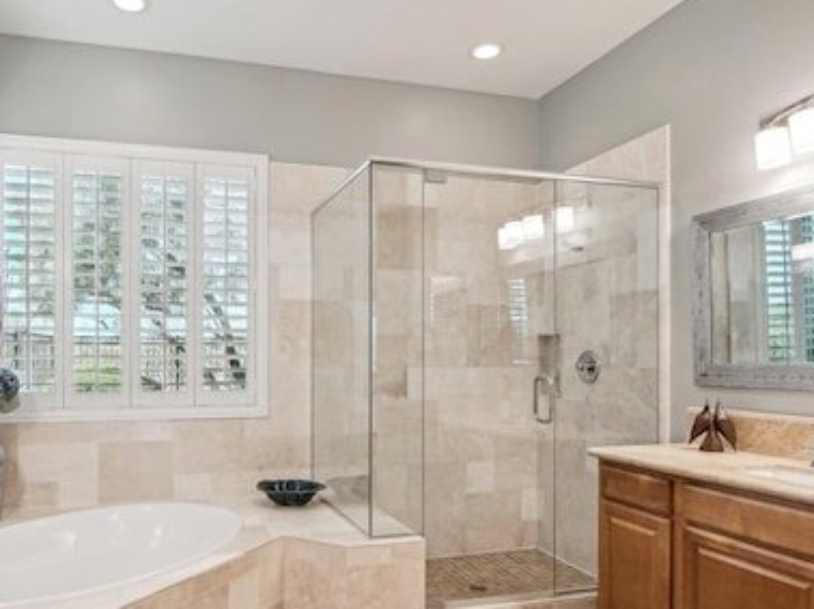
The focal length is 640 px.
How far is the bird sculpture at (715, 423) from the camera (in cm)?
266.0
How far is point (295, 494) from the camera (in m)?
3.215
